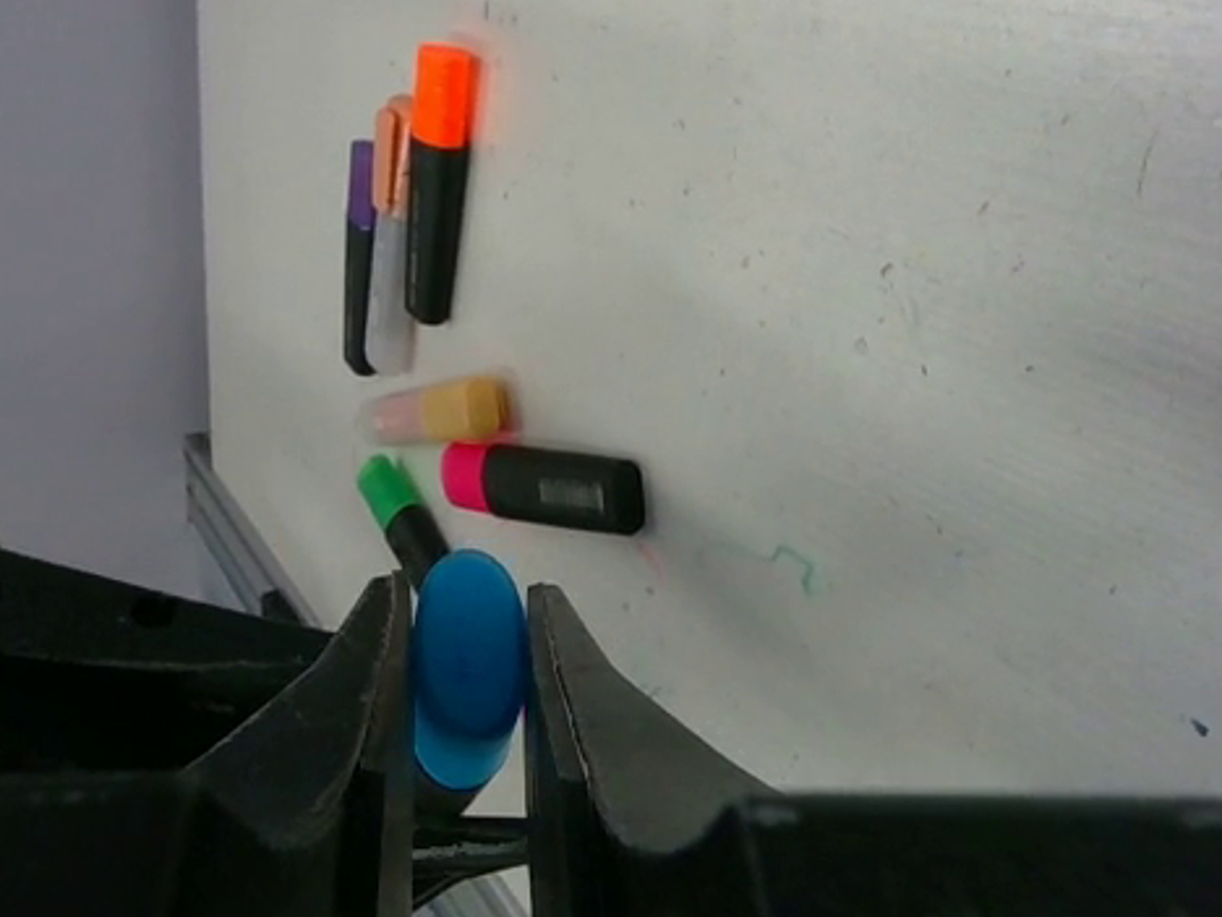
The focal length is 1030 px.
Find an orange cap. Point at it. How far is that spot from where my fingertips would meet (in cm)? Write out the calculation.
Where the fingertips would meet: at (476, 537), depth: about 14.9 cm
Orange cap: at (445, 95), depth: about 36.3 cm
Forward = object depth - fingertip depth = 36.3 - 14.9 = 21.4 cm
Right of the fingertips: about -1.3 cm
Down from the fingertips: about -13.0 cm
Total distance = sqrt(forward^2 + right^2 + down^2) = sqrt(21.4^2 + (-1.3)^2 + (-13.0)^2) = 25.1 cm
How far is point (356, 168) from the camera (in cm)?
43.0
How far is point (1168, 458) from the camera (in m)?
0.182
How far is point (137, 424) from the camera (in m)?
0.778
